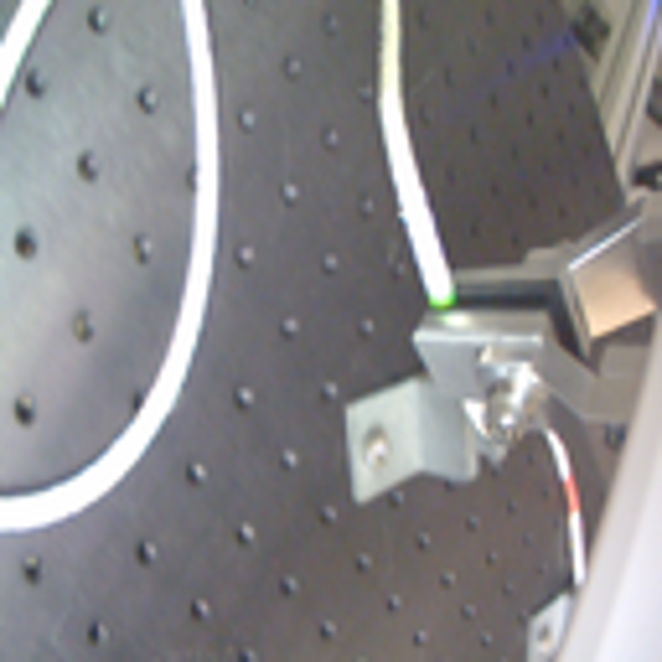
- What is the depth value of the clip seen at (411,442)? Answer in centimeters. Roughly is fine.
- About 22 cm from the camera.
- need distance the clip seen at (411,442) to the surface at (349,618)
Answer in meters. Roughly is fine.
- Somewhere around 0.06 m.
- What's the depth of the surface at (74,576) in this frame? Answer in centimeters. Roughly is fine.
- 14 cm from the camera.
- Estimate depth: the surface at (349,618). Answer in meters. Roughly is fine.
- It's roughly 0.21 m from the lens.
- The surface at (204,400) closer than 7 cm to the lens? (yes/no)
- No.
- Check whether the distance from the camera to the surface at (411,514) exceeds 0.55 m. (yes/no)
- No.
